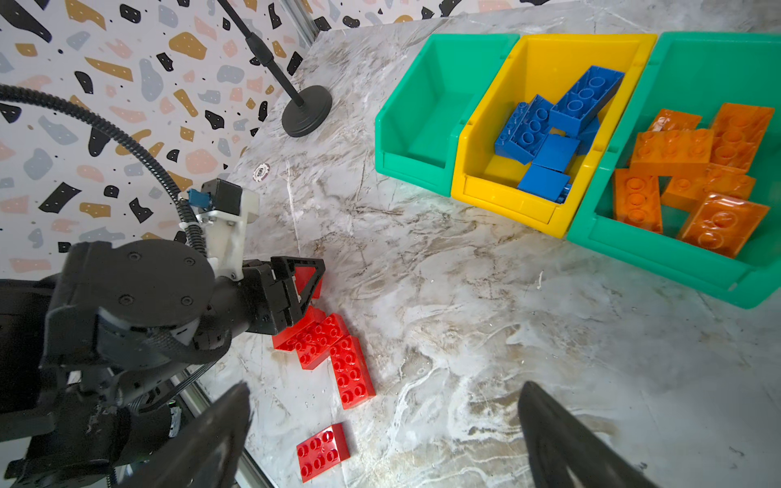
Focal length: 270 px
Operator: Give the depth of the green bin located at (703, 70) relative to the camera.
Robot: I'd say 0.235 meters.
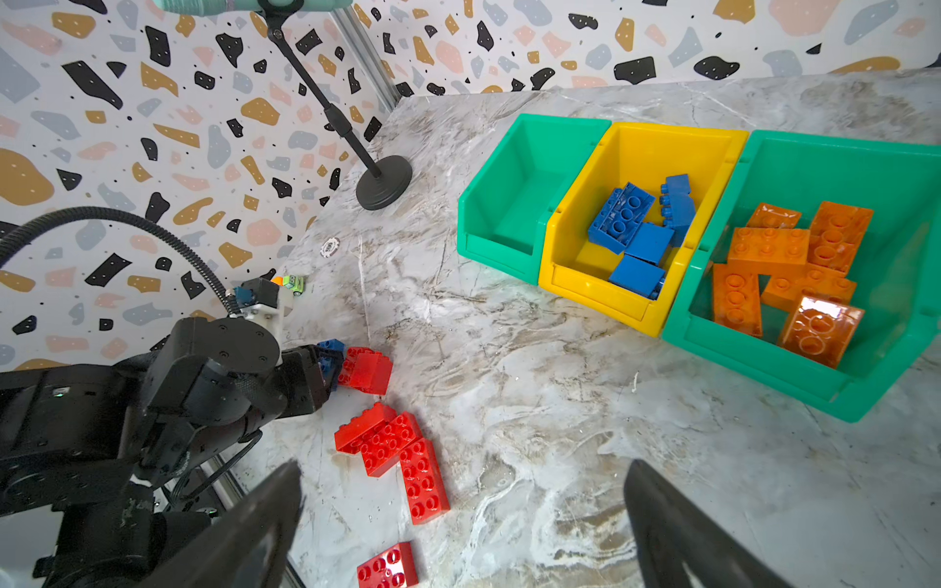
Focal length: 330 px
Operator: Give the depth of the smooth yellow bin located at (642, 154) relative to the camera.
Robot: I'd say 0.349 meters.
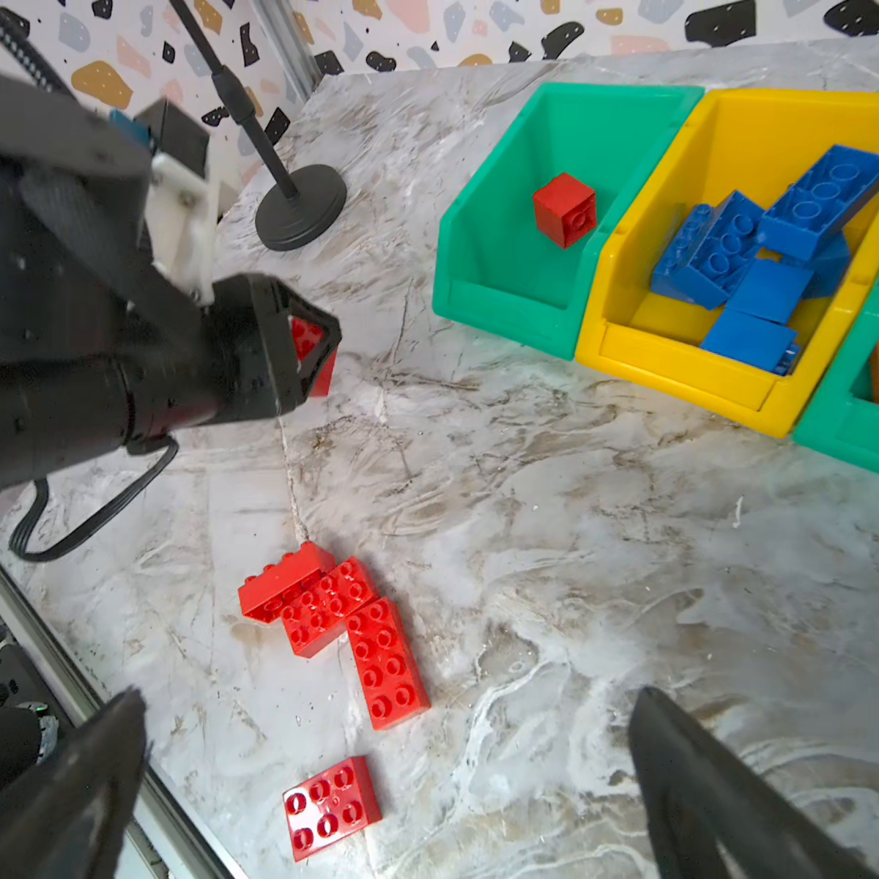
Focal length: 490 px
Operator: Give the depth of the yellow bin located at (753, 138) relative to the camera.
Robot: I'd say 0.315 meters.
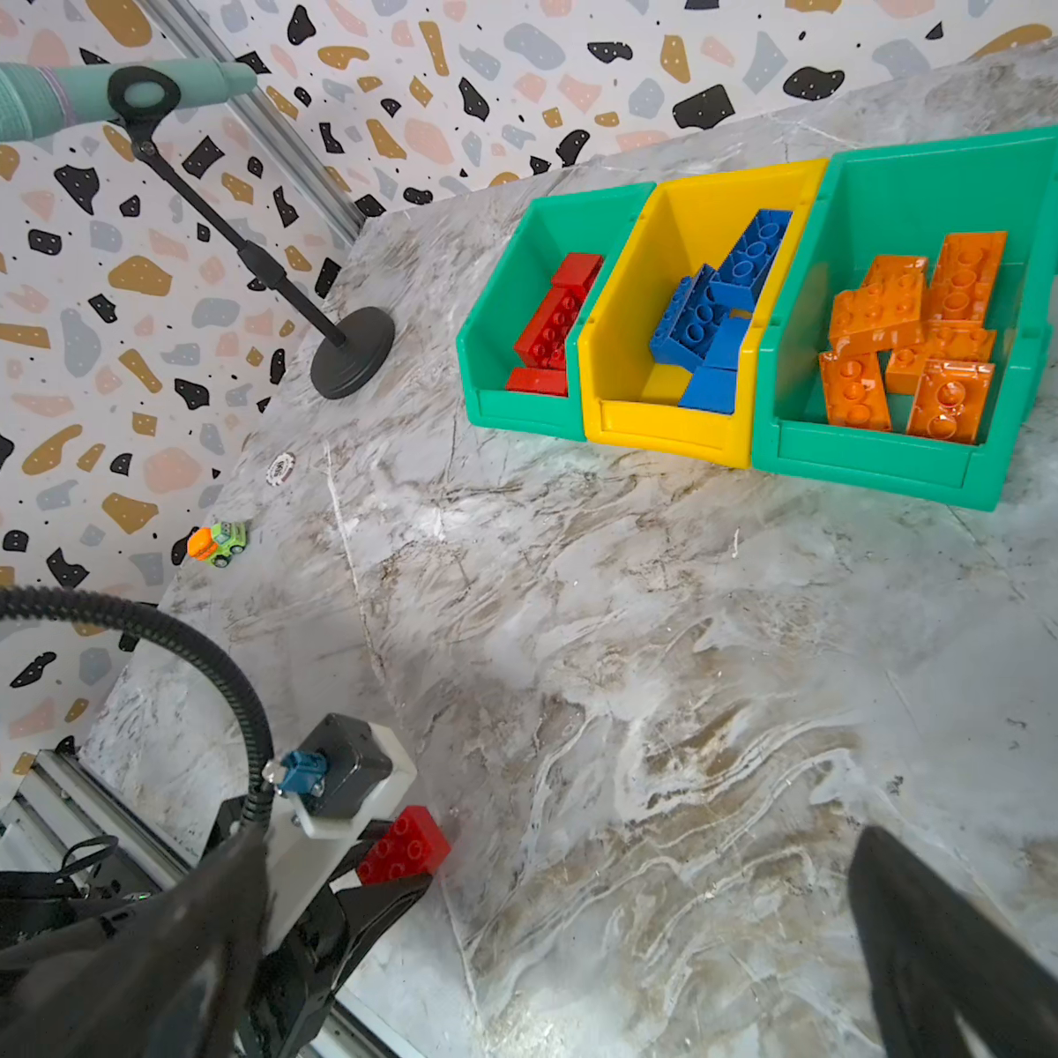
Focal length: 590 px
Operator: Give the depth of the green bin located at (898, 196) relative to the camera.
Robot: I'd say 0.352 meters.
